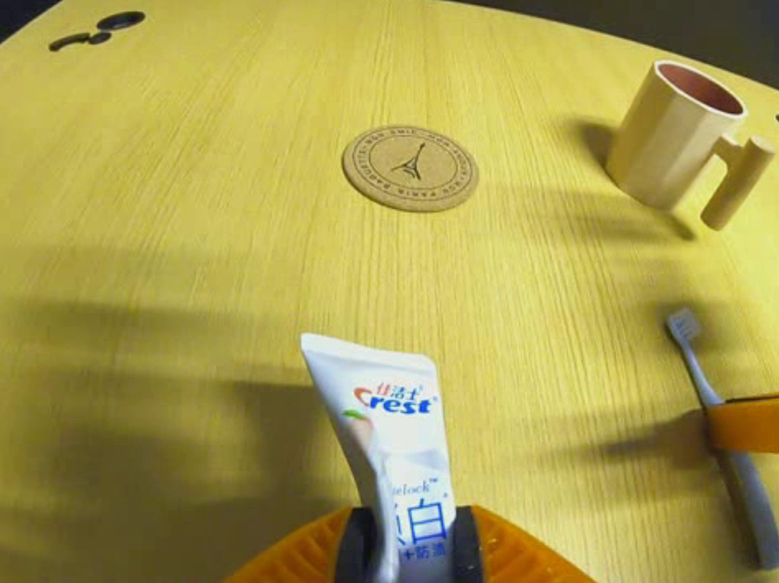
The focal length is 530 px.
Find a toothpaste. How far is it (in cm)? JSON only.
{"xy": [377, 386], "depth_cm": 13.8}
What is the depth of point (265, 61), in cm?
39.5
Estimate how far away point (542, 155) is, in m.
0.382
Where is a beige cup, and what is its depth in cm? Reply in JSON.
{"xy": [685, 114], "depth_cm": 29.3}
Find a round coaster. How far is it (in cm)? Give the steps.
Pixel: (407, 163)
Edges: (347, 150), (473, 186)
Span in the image = sqrt((473 - 347)**2 + (186 - 150)**2) = 131 px
Real span ~ 8.9 cm
Distance from the camera = focal length * real span / span in the image = 530 * 8.9 / 131 = 36.0 cm
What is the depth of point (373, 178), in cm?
32.6
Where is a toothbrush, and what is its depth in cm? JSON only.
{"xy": [685, 328], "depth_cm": 28.6}
